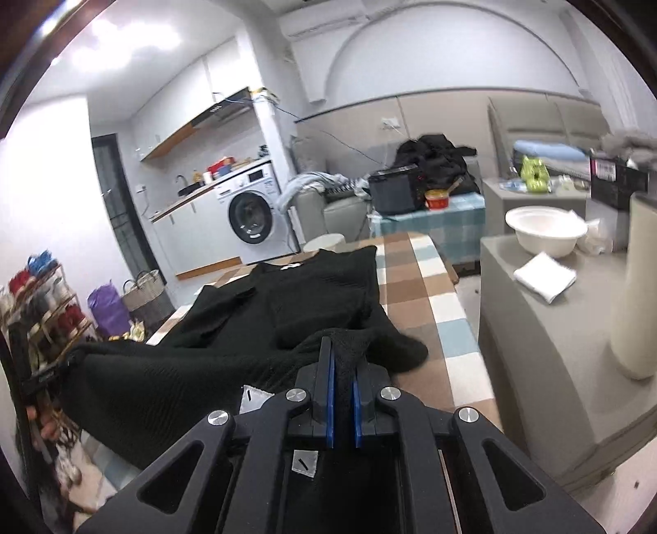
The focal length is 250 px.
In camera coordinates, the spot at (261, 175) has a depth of 217.8 centimeters.
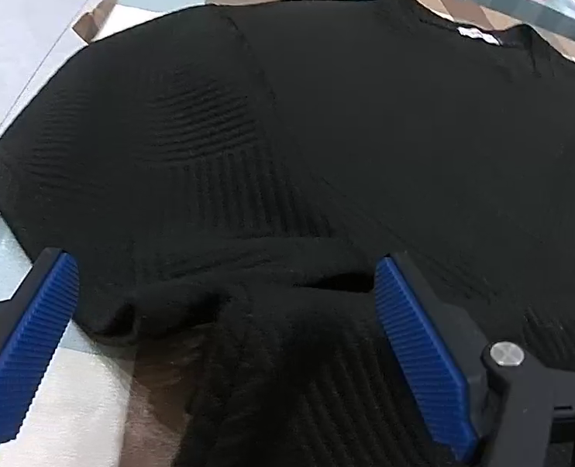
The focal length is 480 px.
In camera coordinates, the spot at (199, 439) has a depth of 14.6 centimeters.
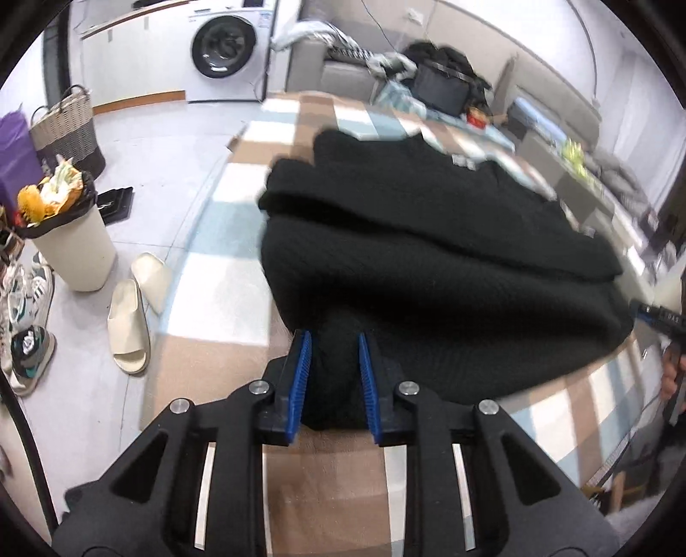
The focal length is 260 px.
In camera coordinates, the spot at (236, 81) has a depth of 157.3 centimeters.
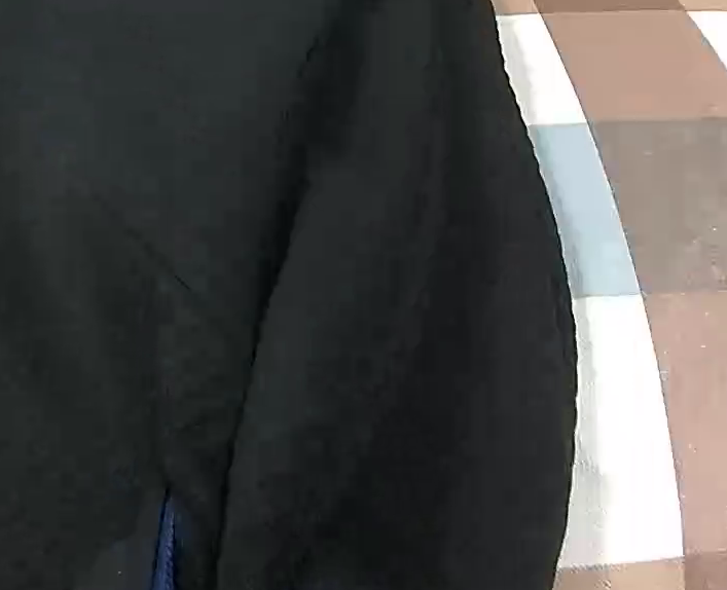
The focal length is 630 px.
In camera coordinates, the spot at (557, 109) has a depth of 21.1 centimeters.
